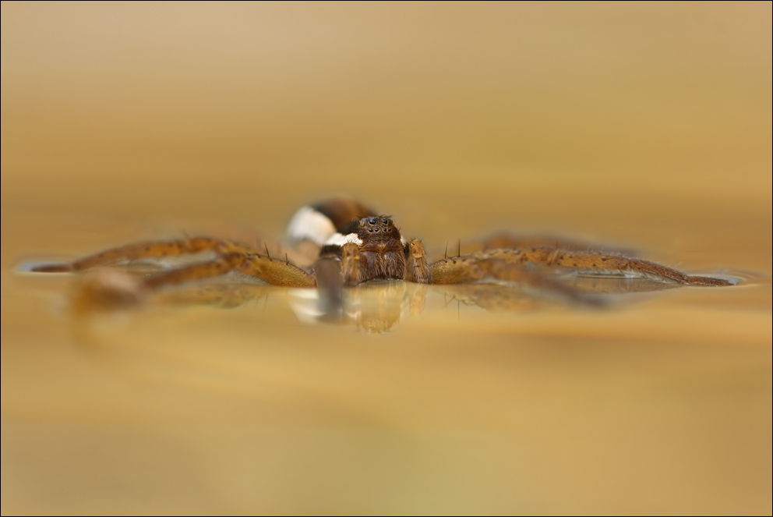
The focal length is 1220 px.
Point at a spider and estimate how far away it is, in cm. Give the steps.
Pixel: (364, 257)
Edge pixels: (37, 267), (724, 281)
Apparent size = sqrt((724 - 37)^2 + (281 - 267)^2) = 687 px
Real size ≈ 4.8 cm
Depth = focal length * real size / apparent size = 1220 * 4.8 / 687 = 8.5 cm
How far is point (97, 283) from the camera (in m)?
0.072
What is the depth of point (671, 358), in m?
0.071
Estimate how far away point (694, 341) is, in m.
0.073
